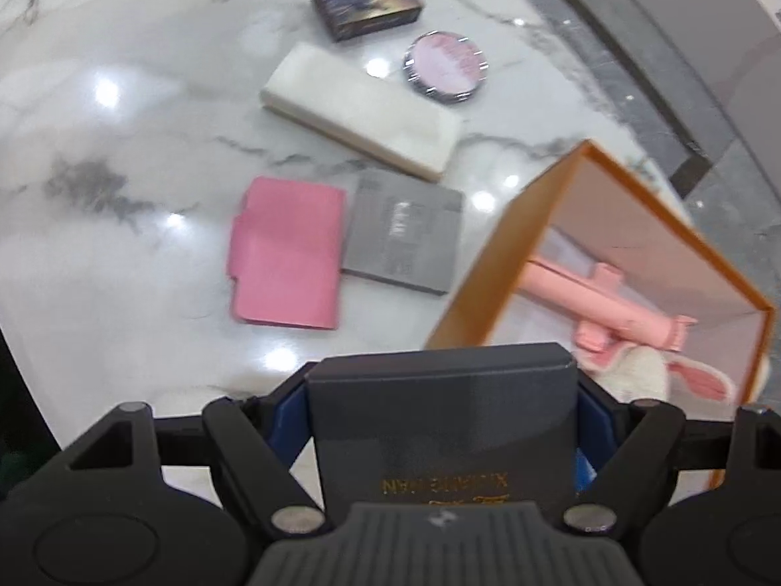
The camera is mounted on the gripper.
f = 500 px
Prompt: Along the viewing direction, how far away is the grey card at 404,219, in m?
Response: 0.366 m.

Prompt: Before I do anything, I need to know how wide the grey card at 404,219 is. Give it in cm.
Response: 8.0 cm.

